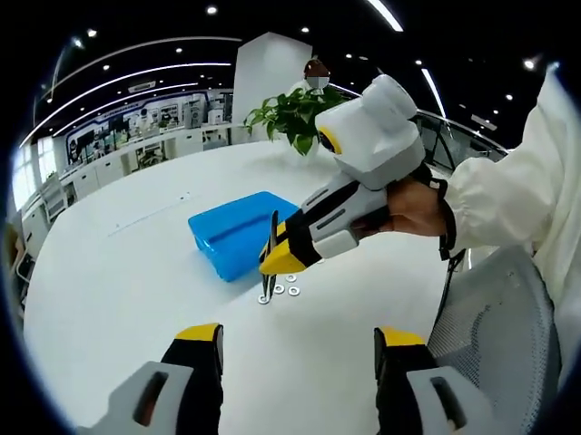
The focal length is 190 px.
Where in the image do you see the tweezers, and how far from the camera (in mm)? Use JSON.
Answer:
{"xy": [269, 284], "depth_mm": 211}

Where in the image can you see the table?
(109, 272)

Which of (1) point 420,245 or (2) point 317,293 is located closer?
(2) point 317,293

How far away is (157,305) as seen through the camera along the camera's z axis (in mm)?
195

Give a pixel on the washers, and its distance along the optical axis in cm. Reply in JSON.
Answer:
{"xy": [288, 289], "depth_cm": 25.1}

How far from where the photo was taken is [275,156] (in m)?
0.800

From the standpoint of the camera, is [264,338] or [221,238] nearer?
[264,338]

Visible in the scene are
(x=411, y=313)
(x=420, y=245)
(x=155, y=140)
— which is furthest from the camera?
(x=155, y=140)

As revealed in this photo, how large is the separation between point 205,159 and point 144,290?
2.272 ft

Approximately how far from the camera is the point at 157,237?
0.303m

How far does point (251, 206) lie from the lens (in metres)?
0.355

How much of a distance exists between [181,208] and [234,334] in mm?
343

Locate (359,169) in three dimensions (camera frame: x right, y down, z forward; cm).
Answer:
(4.1, -4.4, 12.3)

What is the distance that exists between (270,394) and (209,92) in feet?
20.138

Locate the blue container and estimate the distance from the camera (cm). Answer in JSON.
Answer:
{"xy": [232, 231], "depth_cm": 33.4}

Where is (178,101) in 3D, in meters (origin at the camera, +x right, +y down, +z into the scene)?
(-3.493, -3.756, 3.657)

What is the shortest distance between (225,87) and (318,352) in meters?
5.998

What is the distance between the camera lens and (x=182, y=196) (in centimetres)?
44.7

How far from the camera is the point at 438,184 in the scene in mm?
142

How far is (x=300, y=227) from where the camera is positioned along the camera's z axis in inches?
6.79

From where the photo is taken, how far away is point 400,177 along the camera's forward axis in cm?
12.3
